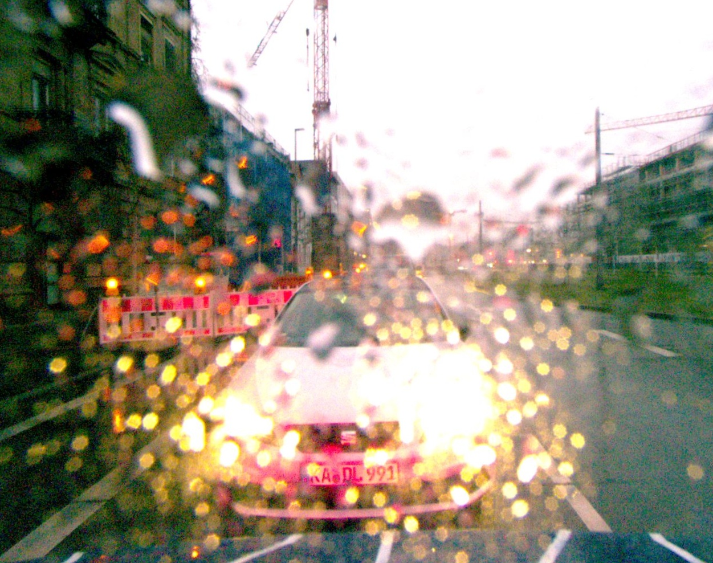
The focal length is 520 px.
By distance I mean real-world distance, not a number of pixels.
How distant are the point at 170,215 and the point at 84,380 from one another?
15.0m

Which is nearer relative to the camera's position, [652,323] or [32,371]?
[32,371]

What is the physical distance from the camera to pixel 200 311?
11203mm

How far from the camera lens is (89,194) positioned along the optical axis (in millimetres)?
16421

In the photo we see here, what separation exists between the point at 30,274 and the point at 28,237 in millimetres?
1038

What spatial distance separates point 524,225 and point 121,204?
32.2 metres

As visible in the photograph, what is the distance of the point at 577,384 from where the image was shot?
6599 mm

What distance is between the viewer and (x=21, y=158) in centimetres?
1330

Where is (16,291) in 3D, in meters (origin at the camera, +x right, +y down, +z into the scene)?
(-8.27, 0.23, 13.43)

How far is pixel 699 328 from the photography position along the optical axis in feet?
35.3

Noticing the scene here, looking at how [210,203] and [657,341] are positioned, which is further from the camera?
[210,203]

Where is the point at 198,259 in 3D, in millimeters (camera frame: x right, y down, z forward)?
(-7301, -1065, 25075)

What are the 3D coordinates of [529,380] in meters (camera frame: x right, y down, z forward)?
(2.42, 1.35, 7.00)

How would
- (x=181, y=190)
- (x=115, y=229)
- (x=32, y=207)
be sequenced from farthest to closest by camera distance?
(x=181, y=190) > (x=115, y=229) > (x=32, y=207)

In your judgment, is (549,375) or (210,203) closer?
(549,375)

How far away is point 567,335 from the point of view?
10.6 m

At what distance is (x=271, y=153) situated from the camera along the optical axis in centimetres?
3353

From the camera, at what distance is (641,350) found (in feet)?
28.7

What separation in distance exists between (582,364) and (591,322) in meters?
5.30

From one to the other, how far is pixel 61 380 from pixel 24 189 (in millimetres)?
7611

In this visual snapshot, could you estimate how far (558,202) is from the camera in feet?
103

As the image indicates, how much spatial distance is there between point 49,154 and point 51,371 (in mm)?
6655

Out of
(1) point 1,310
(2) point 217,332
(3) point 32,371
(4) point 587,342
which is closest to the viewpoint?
(3) point 32,371
